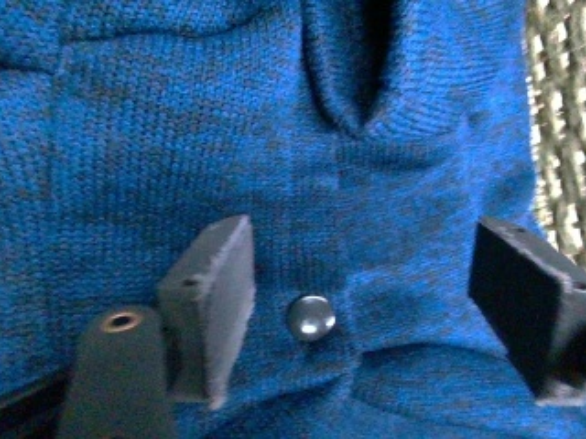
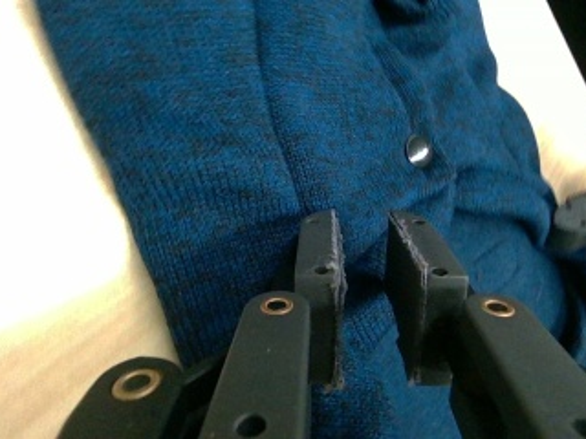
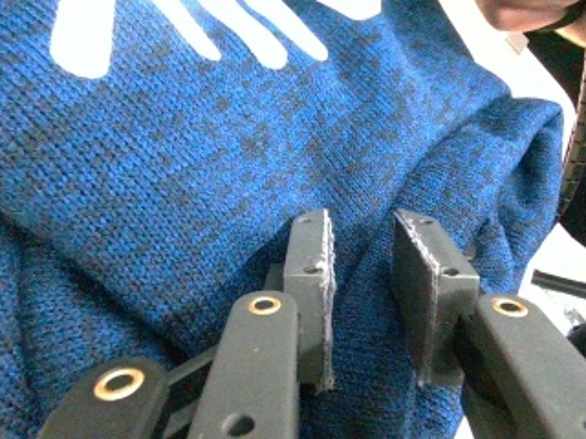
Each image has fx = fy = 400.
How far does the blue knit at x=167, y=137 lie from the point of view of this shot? roughly 9.0 centimeters
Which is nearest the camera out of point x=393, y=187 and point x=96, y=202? point x=96, y=202
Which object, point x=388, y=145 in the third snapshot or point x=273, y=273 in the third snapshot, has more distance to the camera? point x=388, y=145 in the third snapshot
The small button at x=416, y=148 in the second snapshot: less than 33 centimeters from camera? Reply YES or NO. YES
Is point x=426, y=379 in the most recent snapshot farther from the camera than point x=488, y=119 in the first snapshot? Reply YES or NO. NO
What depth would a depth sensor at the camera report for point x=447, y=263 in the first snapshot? roughly 12.8 centimeters
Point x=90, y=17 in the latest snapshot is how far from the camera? roughly 8.5 centimeters
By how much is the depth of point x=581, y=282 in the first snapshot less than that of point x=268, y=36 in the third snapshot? 5.8 centimeters
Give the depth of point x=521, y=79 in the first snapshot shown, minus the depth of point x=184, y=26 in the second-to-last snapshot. 5.6 centimeters
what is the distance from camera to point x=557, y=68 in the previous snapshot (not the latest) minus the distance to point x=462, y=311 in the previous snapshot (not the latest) roughly 23.2 centimeters
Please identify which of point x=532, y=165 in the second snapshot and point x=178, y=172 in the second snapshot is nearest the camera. point x=178, y=172 in the second snapshot
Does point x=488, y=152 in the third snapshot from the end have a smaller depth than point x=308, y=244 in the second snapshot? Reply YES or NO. NO
